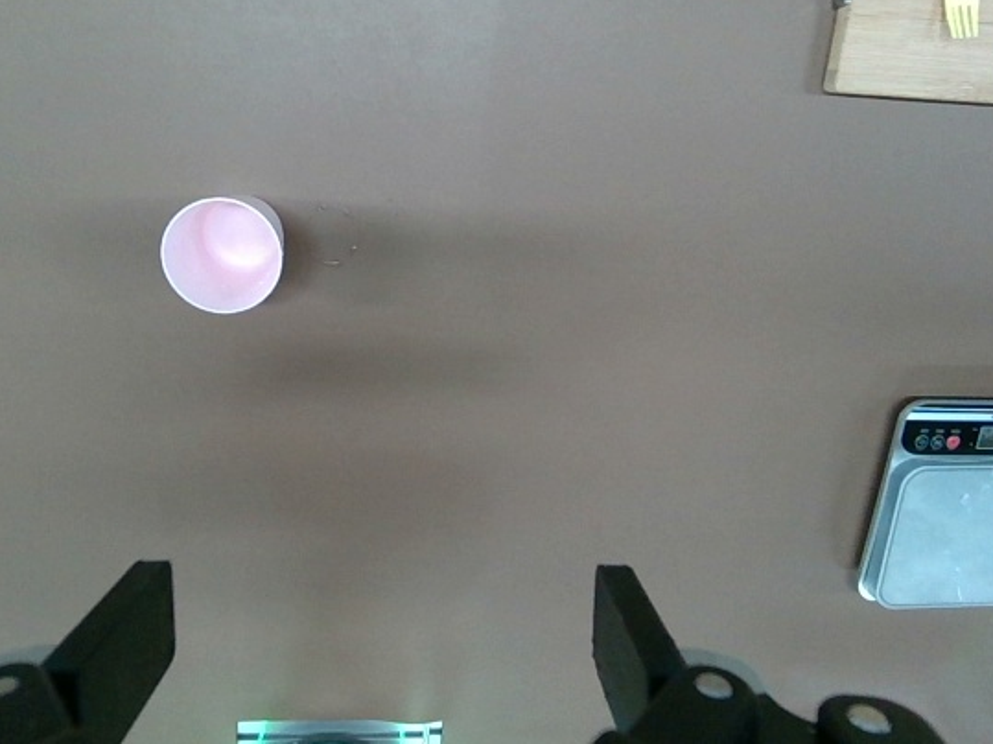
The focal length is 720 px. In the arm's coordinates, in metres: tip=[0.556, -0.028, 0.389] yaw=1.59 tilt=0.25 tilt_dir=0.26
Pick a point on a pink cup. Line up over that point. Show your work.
Pink cup: pixel (225, 242)
Going straight down, the gripper lands at: (386, 222)
Offset right in the image: about -0.119 m
Offset up in the image: about -0.010 m
Image right, in the arm's axes = (cos(yaw), sin(yaw)) = (cos(1.59), sin(1.59)) = (-0.019, 1.000)
Image up, in the arm's axes = (-sin(yaw), cos(yaw)) = (-1.000, -0.019)
Move = offset right * image right + offset up * image up = -0.119 * (-0.019, 1.000) + (-0.010) * (-1.000, -0.019) = (0.012, -0.119) m
New position = tip + move = (0.556, -0.028) + (0.012, -0.119) = (0.568, -0.147) m
Distance to move = sqrt(0.012^2 + (-0.119)^2) = 0.120 m
Lined up already (within 0.02 m)? 0.120 >= 0.02, so no
